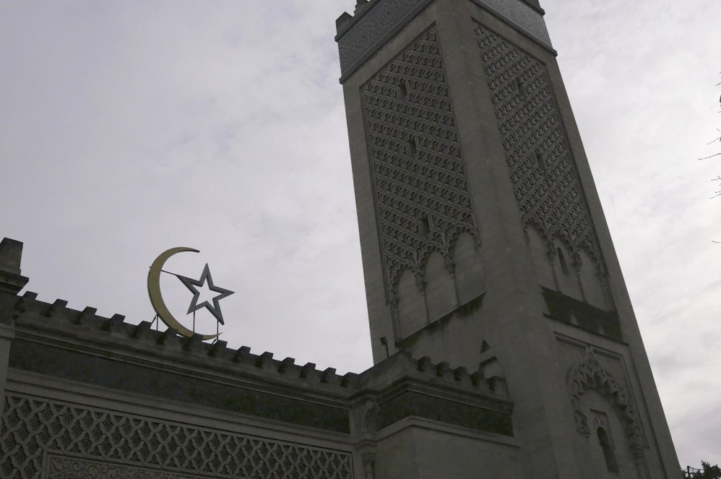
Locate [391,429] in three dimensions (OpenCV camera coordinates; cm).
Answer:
(42, 253, 1107)

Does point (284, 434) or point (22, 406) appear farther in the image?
point (284, 434)

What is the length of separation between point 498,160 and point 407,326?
10.9ft

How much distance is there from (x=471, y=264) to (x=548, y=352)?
78.8 inches

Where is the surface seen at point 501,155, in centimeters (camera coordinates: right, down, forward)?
(247, -147, 1444)

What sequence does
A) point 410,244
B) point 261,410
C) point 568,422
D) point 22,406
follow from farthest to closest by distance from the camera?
point 410,244 → point 568,422 → point 261,410 → point 22,406

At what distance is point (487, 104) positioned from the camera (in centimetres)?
1496

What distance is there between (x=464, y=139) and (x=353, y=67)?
14.5 feet

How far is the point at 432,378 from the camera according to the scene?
11434mm

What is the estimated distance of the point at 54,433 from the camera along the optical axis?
845 cm

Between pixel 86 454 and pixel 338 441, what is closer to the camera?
pixel 86 454

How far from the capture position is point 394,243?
1536 centimetres

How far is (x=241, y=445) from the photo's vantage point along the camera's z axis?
994 centimetres

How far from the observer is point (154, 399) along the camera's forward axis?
30.8ft

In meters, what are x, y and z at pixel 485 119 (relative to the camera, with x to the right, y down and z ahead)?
(2.23, -2.13, 14.65)

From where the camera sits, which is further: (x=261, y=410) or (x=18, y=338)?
(x=261, y=410)

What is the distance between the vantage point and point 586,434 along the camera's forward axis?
12531 mm

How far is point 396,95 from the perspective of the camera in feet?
54.4

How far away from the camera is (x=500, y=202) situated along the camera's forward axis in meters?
13.7

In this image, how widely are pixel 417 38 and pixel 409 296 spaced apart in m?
5.39

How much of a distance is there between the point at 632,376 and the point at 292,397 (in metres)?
6.42

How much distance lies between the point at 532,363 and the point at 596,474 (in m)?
1.89

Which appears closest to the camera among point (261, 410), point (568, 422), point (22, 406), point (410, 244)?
point (22, 406)
